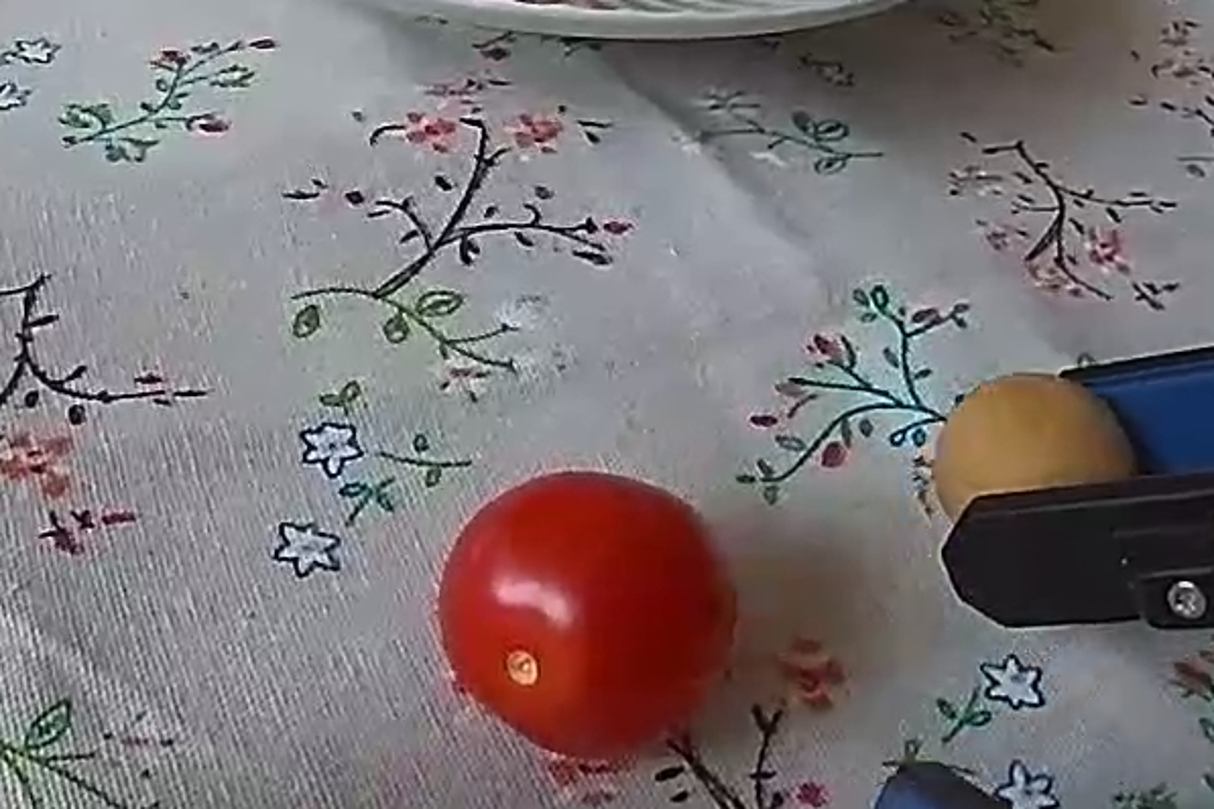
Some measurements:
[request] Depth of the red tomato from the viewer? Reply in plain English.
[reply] The depth is 17.4 centimetres.
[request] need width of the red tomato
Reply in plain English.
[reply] Looks like 3.5 centimetres.
